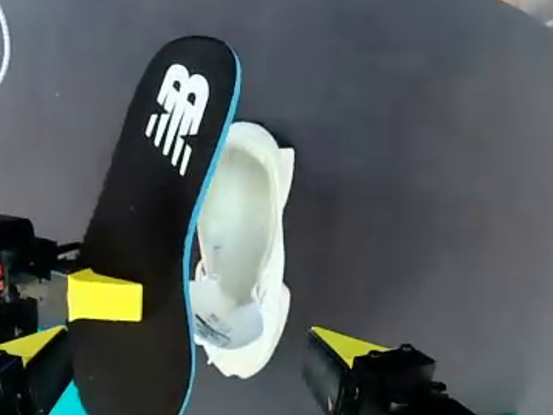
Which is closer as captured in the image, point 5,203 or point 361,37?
point 361,37

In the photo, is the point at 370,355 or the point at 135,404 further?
the point at 135,404

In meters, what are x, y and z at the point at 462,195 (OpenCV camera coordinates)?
(0.246, -0.015, 0.378)

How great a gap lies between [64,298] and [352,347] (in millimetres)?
144

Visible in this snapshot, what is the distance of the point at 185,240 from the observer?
15.5 centimetres

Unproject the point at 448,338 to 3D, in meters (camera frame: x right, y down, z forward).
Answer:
(0.253, 0.175, 0.390)

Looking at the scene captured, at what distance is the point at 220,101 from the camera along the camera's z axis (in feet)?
0.52

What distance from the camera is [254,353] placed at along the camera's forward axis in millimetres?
341

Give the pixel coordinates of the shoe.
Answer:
(247, 240)

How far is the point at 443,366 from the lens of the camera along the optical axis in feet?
1.29

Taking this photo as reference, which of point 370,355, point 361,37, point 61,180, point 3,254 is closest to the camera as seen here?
point 370,355

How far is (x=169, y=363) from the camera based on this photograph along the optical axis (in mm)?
155

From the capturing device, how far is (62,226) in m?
0.41

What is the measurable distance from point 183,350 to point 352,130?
31.2 cm

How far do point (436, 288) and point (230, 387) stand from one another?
1.009 feet

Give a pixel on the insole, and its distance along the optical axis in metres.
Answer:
(154, 246), 0.157 metres

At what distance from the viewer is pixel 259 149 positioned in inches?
11.14

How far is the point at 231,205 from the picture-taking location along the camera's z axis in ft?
1.05
